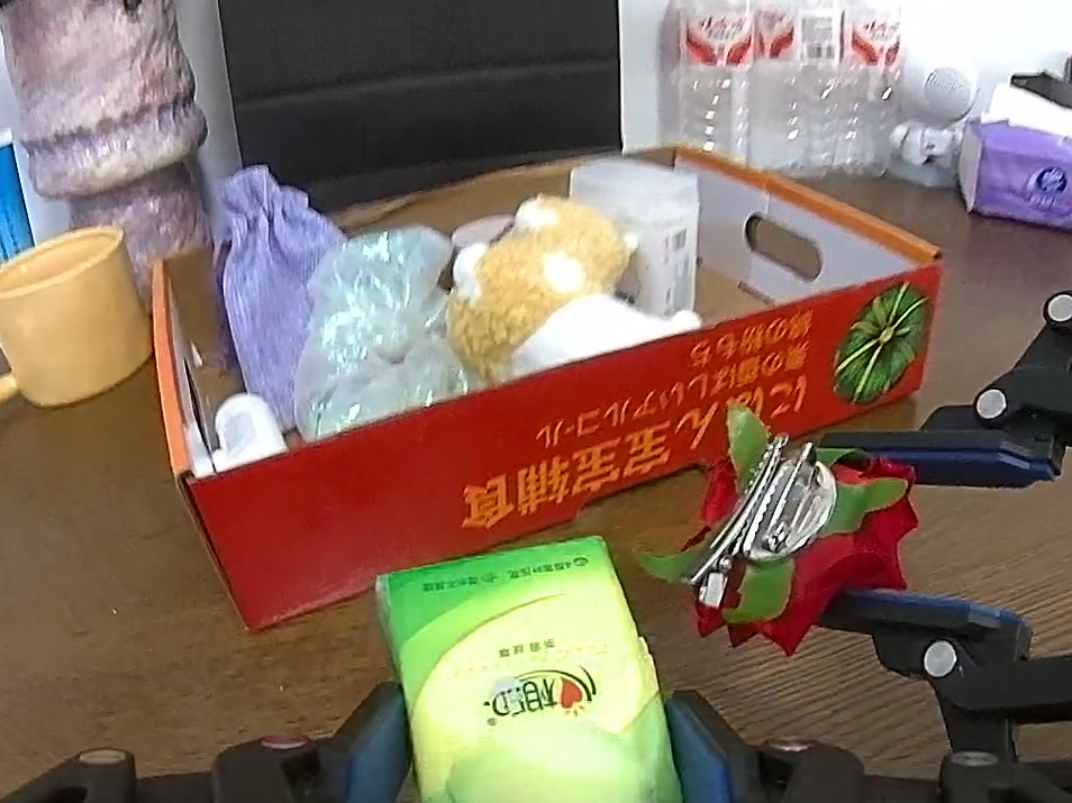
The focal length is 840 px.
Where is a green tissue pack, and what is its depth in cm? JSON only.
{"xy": [526, 669], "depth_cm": 15.0}
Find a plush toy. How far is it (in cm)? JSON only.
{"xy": [533, 300], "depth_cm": 33.4}
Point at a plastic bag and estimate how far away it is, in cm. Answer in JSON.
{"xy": [376, 355], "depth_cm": 34.8}
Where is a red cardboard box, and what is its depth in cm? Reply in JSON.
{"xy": [457, 462], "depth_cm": 28.1}
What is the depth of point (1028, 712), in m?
0.134
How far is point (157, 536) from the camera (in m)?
0.335
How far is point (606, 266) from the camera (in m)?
0.367
